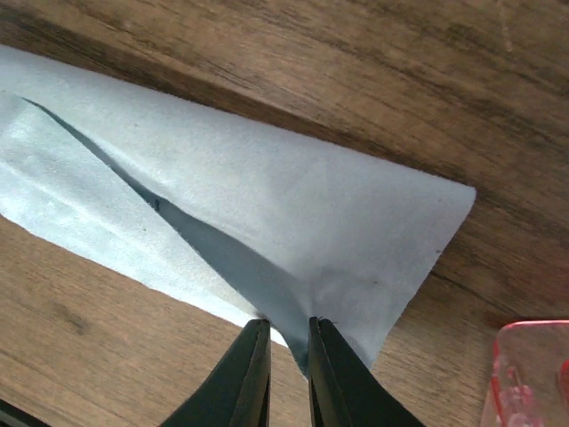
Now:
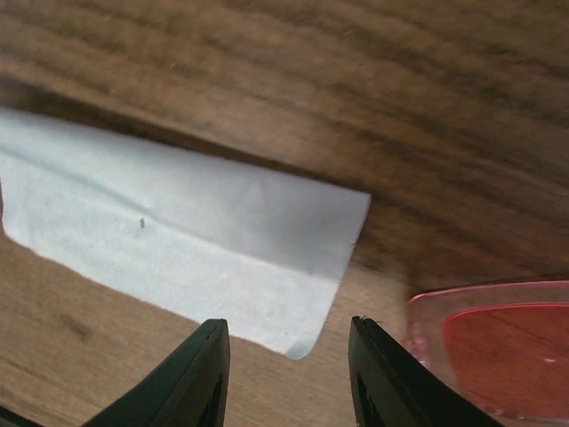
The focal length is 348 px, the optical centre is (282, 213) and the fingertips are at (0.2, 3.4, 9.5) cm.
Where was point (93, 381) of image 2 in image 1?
[91, 377]
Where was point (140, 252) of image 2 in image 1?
[154, 239]
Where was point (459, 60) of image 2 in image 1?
out of view
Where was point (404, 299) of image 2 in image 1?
[494, 325]
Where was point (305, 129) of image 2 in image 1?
[393, 92]
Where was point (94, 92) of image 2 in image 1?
[102, 25]
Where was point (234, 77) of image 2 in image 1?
[299, 12]
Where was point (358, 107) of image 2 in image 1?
[479, 64]
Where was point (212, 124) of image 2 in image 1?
[262, 79]
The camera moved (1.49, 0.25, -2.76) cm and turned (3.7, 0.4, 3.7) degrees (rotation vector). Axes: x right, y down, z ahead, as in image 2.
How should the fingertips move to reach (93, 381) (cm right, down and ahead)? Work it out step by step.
Match in image 1: (91, 377)
Lens distortion: small
With the camera's turn undone = (91, 377) rotated by (-3.7, -0.4, -3.7) degrees = (93, 419)
Disparity in y = 419 - 381 = 38 px
Pixels from centre = 419 - 213 = 206 px
Depth = (focal length * move down - pixels from centre * move ahead) / disparity = (348 * 0.25 - 206 * (-2.76)) / 38 = (87 - (-568.56)) / 38 = 655.56 / 38 = 17.3 cm
Right of the camera ~ -9.5 cm
Down from the camera ~ 8.5 cm
From the fingertips = (right, down, depth) - fingertips = (-9.5, 8.5, 17.3) - (0.2, 3.4, 9.5) = (-9.7, 5.1, 7.8) cm
Between the fingers? no
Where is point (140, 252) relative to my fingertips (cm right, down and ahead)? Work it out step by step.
Match in image 1: (154, 239)
Lens distortion: small
With the camera's turn undone = (154, 239) rotated by (-3.7, -0.4, -3.7) degrees = (153, 270)
Disparity in y = 270 - 252 = 18 px
Pixels from centre = 270 - 213 = 57 px
Depth = (focal length * move down - pixels from centre * move ahead) / disparity = (348 * 0.25 - 57 * (-2.76)) / 18 = (87 - (-157.32)) / 18 = 244.32 / 18 = 13.6 cm
Right of the camera = (x - centre x) * depth / focal length = (140 - 282) * 13.6 / 348 = -5.5 cm
Down from the camera = (y - centre y) * depth / focal length = (252 - 213) * 13.6 / 348 = 1.5 cm
From the fingertips = (right, down, depth) - fingertips = (-5.5, 1.5, 13.6) - (0.2, 3.4, 9.5) = (-5.7, -1.9, 4.1) cm
Between the fingers? no
